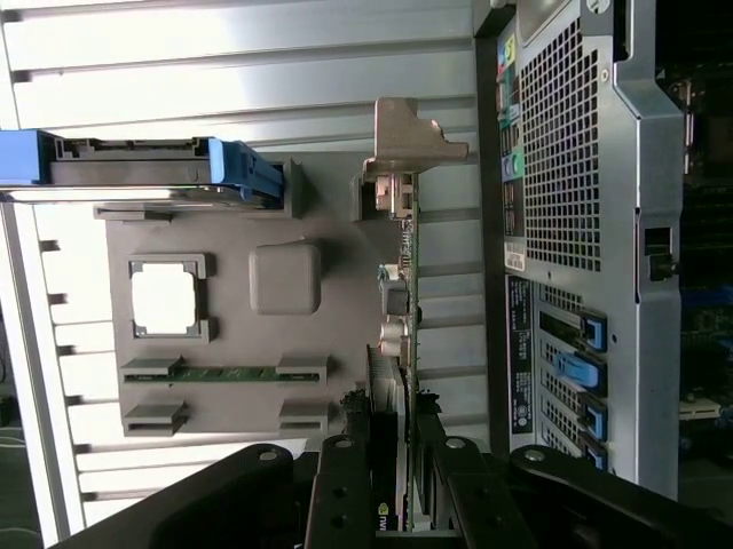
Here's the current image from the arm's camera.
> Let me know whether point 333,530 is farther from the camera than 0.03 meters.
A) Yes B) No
A)
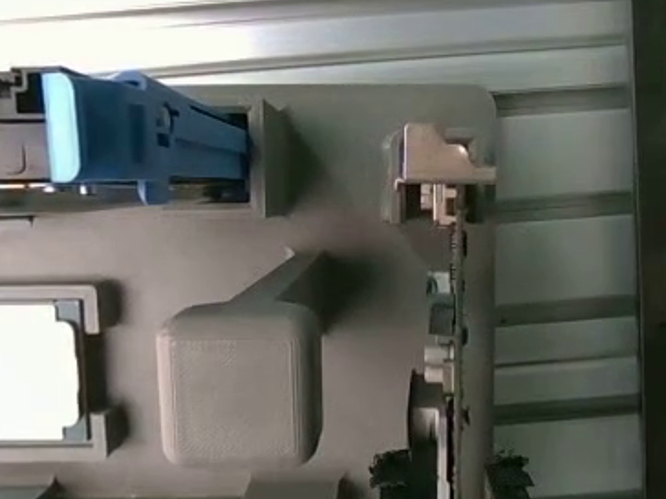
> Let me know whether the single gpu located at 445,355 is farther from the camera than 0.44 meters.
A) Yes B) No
B)
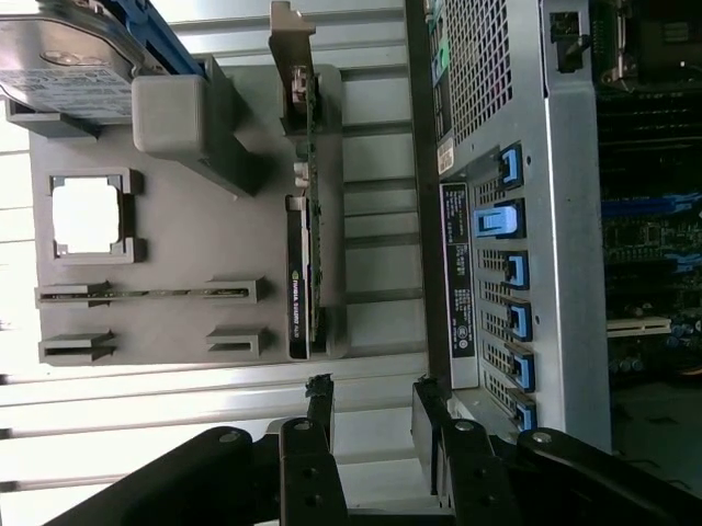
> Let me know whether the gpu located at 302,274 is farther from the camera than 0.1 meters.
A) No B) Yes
B)
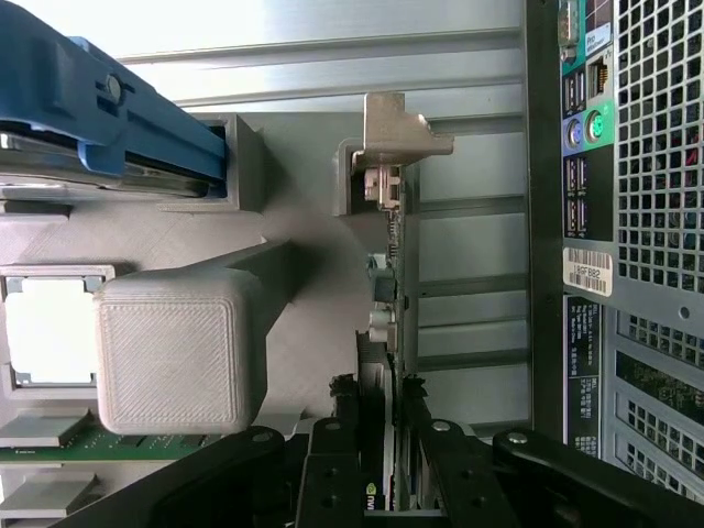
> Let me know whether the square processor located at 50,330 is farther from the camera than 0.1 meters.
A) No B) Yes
B)
